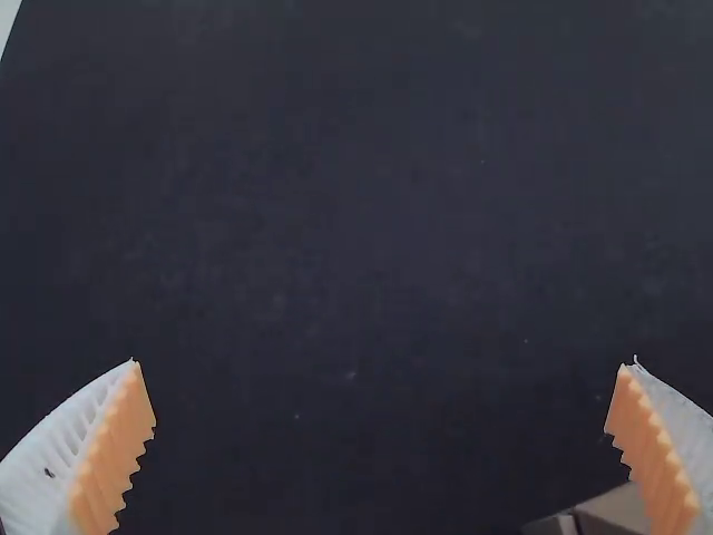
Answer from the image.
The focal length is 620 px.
- What's the distance from my viewpoint to pixel <457, 396>? No need to be exact. Answer in a sentence.
- The camera is separated from pixel <457, 396> by 315 millimeters.
- Give the depth of pixel <96, 116> relative to the camera. No need to be exact. Answer in a sentence.
- The estimated depth of pixel <96, 116> from the camera is 424 millimeters.
- Tell me how far into the scene pixel <680, 449> sits, measured from the camera. No need to be exact. Answer in a sentence.
- The camera is separated from pixel <680, 449> by 96 millimeters.
- Which one's nearer, pixel <658, 166> or pixel <682, 420>? Answer in a sentence.
- Of pixel <658, 166> and pixel <682, 420>, the lower depth value goes to pixel <682, 420>.
- How much distance separates the camera from pixel <187, 64>? No need to be exact. Answer in a sentence.
- In this image, the depth of pixel <187, 64> is roughly 443 millimeters.
- What distance is there between pixel <96, 116> and pixel <658, 166>? No need to be exact. Answer in a sentence.
- Measured in 3D, the distance from pixel <96, 116> to pixel <658, 166> is 424 millimeters.
